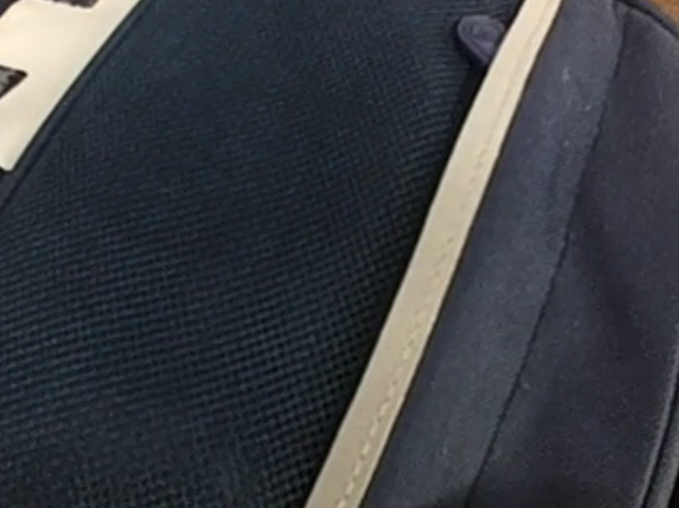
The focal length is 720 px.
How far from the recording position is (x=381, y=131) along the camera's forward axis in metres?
0.159

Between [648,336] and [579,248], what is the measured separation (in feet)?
0.080

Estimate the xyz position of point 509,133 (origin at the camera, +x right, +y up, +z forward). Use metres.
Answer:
(0.037, 0.026, 0.154)

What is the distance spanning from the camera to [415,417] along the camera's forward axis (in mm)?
127

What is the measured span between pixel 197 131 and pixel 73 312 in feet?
0.167

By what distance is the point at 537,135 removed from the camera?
153mm

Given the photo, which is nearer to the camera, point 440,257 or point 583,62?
point 440,257

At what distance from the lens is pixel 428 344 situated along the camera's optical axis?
13.3 cm

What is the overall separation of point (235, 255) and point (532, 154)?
6.7cm

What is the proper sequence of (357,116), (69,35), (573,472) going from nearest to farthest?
(573,472), (357,116), (69,35)

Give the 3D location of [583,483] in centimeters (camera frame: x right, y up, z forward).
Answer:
(4.3, -4.1, 11.8)

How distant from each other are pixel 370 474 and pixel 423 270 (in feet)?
0.135

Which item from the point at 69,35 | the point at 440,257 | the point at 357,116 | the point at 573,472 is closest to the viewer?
the point at 573,472

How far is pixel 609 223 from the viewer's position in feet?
0.467

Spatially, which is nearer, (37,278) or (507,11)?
(37,278)

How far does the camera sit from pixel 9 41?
21.1 centimetres

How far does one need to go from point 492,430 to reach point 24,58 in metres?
0.177

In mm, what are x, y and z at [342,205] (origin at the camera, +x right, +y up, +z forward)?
(1, 10, 151)

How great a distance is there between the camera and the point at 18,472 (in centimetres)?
12.5

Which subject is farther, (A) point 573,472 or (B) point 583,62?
(B) point 583,62

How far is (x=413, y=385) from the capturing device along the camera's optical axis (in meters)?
0.130

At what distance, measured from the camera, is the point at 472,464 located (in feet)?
0.412

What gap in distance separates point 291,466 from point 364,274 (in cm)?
4.1
